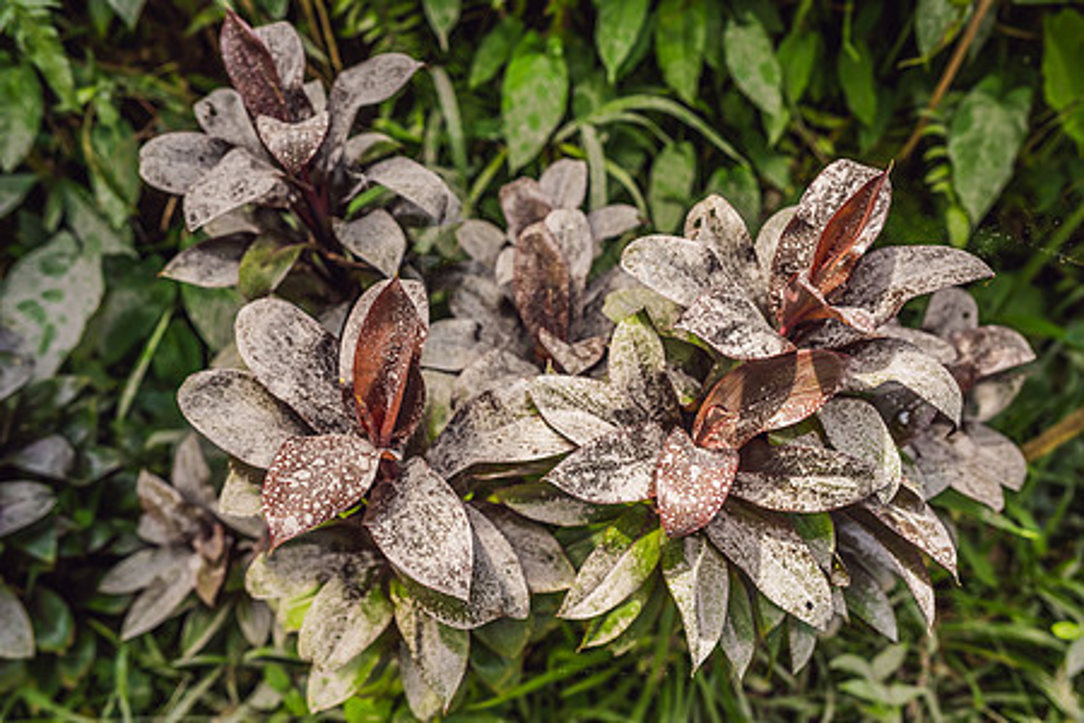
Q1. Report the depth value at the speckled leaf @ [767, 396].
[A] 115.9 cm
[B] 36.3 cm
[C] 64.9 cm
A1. C

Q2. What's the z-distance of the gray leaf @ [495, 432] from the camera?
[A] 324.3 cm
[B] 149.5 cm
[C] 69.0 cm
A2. C

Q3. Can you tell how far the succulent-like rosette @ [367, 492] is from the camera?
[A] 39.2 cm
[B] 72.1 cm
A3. B

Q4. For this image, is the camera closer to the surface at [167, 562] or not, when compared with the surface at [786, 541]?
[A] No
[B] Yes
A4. A

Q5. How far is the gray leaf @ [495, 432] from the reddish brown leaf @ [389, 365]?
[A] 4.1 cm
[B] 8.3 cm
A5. B

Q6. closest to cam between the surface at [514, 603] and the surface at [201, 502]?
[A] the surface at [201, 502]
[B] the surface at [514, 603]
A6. B

